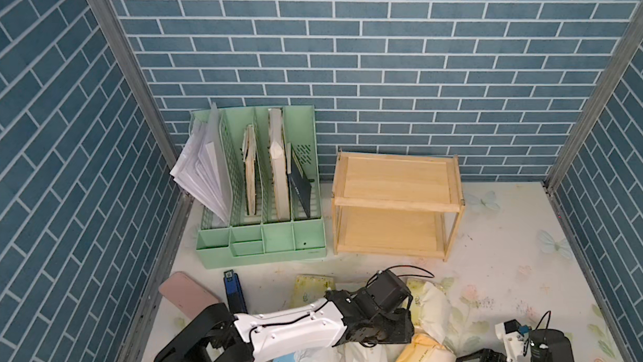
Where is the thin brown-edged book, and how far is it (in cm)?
(250, 141), 103.1 cm
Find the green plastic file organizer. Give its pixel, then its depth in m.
(277, 203), 1.060 m
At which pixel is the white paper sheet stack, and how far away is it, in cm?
(204, 167), 90.3 cm
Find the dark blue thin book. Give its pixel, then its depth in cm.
(301, 187), 104.4 cm
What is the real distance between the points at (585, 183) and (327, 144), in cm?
76.2
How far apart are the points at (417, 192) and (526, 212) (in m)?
0.47
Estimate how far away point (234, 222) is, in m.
1.07
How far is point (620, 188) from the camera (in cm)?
95.8
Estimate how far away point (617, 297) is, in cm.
98.5
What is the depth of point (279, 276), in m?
1.02
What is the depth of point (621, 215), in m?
0.96
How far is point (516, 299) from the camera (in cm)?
98.6
